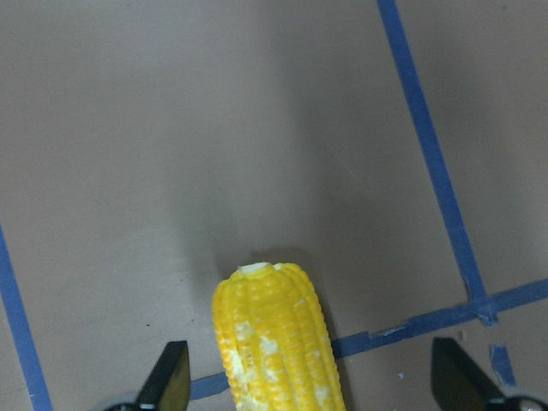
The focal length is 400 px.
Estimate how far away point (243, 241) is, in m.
0.183
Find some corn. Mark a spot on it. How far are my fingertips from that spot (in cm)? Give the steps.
Where the fingertips would meet: pixel (307, 349), depth: about 16.0 cm
Corn: pixel (271, 331), depth: about 16.7 cm
Ahead = object depth - fingertip depth = 16.7 - 16.0 = 0.7 cm
Right of the fingertips: about -1.5 cm
Down from the fingertips: about -0.5 cm
Distance = sqrt(ahead^2 + right^2 + down^2) = sqrt(0.7^2 + (-1.5)^2 + (-0.5)^2) = 1.7 cm
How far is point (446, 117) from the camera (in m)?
0.180
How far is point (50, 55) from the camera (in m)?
0.180
